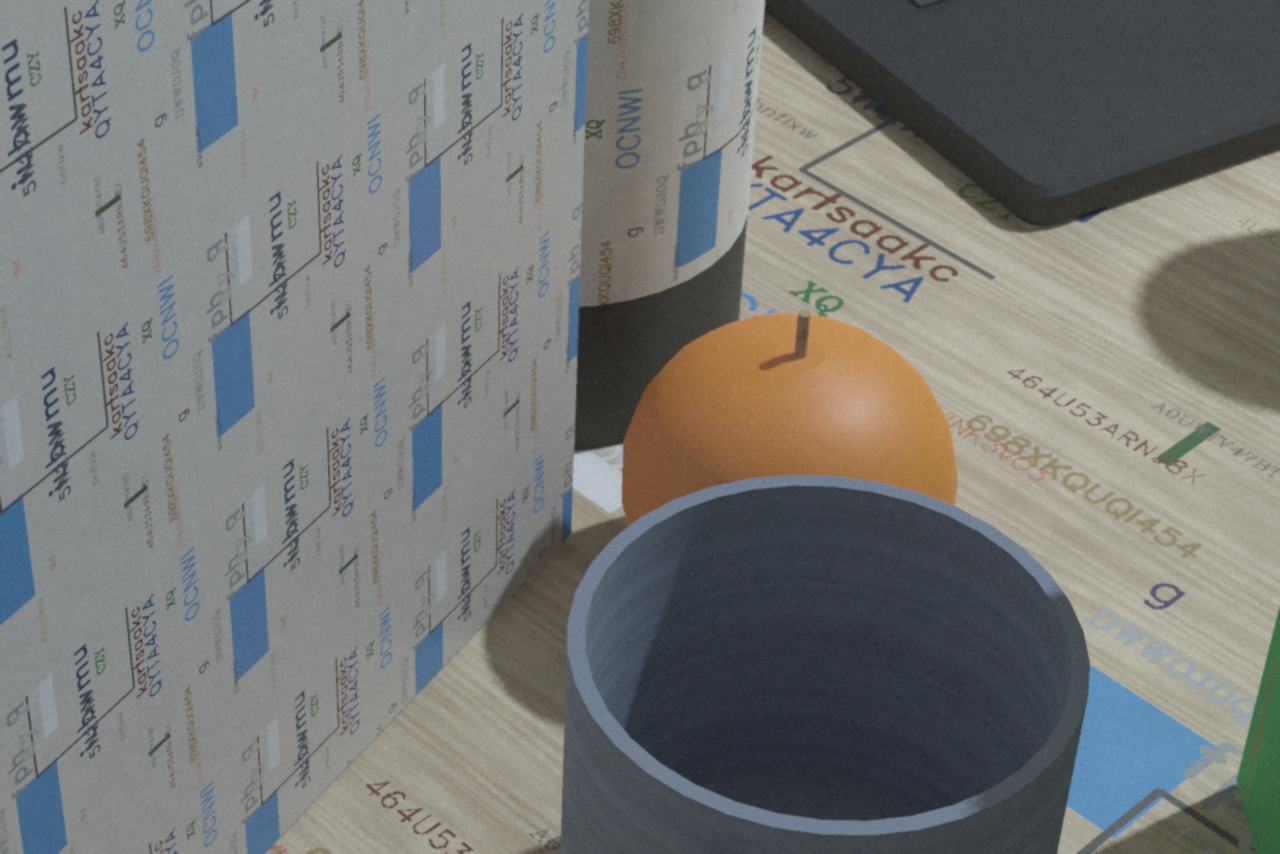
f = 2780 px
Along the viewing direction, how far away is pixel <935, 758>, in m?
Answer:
About 0.523 metres.
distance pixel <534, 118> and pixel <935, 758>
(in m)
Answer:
About 0.141 metres.
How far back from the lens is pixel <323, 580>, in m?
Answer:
About 0.505 metres.
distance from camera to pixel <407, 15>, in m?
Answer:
About 0.460 metres.
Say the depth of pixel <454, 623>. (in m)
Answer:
About 0.562 metres.
